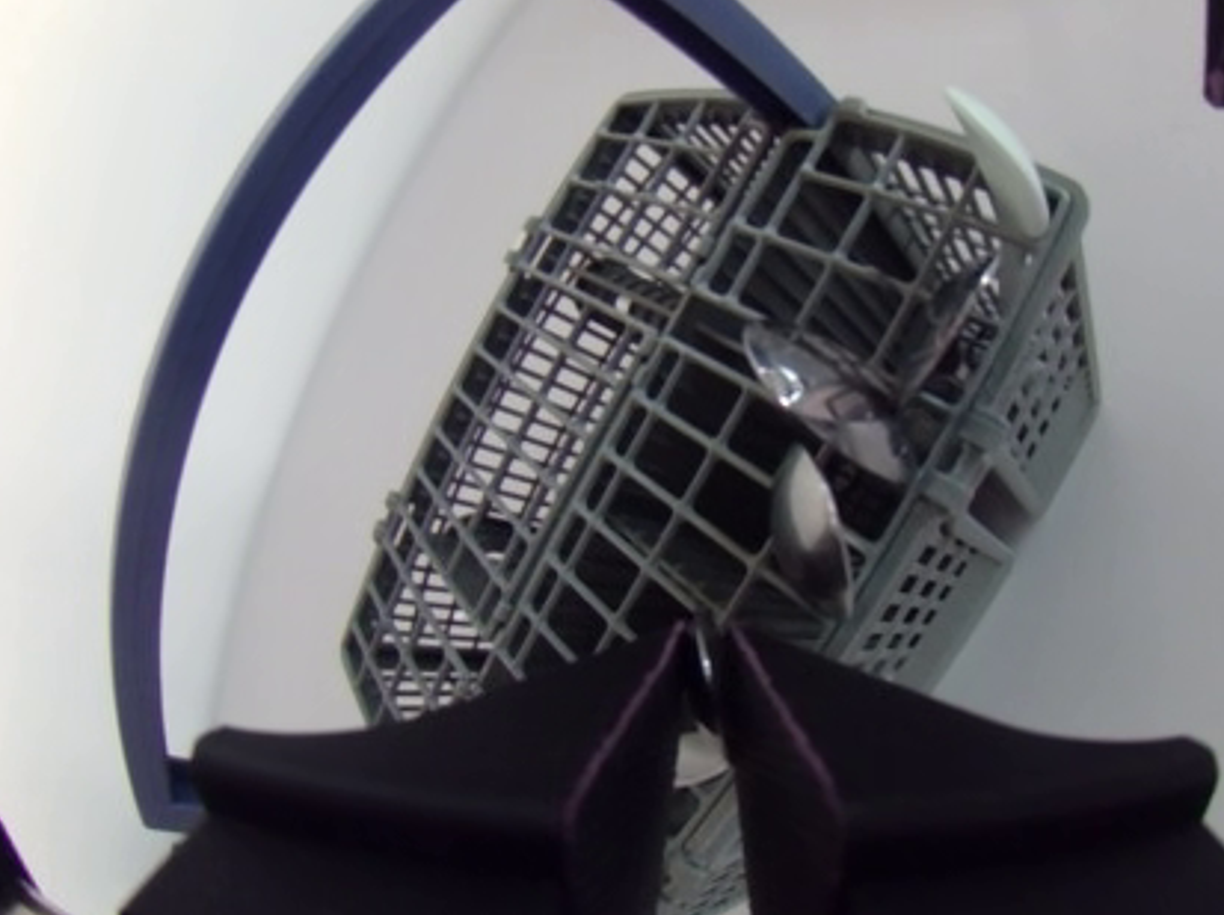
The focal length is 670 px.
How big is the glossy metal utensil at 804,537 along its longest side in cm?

2.6 centimeters

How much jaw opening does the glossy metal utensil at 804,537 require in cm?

1.3 centimeters

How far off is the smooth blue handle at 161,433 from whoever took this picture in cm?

7.9 centimeters

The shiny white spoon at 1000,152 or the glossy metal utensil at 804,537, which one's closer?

The shiny white spoon

